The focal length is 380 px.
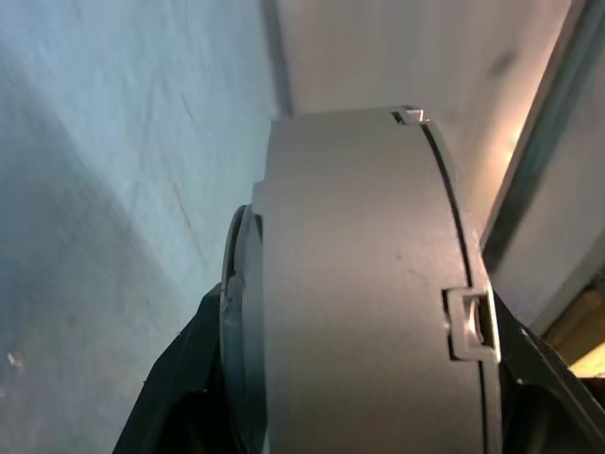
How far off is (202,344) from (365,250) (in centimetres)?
3.5

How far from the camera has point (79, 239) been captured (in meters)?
0.145

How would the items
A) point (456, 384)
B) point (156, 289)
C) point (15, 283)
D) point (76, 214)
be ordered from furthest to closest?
point (156, 289) → point (76, 214) → point (15, 283) → point (456, 384)

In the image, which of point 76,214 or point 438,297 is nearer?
point 438,297

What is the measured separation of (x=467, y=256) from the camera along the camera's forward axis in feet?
0.206

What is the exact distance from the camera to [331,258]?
6.2 cm

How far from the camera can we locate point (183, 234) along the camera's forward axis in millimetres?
249

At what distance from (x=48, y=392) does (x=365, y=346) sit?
0.117 metres

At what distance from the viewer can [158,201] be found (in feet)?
0.712

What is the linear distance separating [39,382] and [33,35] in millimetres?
115

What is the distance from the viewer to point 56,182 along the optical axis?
134 millimetres

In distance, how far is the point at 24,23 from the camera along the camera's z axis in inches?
4.85

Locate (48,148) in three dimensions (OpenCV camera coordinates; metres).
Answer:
(-0.089, -0.027, 0.131)

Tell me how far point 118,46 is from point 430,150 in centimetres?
17.5

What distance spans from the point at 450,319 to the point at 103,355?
0.148 meters

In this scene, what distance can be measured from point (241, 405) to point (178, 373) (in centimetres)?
1.2

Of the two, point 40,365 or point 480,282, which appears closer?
point 480,282

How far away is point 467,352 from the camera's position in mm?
59

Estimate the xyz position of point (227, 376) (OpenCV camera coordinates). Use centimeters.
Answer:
(-1.3, 2.6, 6.6)

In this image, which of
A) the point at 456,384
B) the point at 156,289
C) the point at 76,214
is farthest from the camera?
the point at 156,289

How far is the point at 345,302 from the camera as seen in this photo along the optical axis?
60 millimetres

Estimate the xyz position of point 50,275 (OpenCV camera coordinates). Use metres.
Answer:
(-0.086, 0.016, 0.127)

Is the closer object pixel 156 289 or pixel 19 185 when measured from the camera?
pixel 19 185
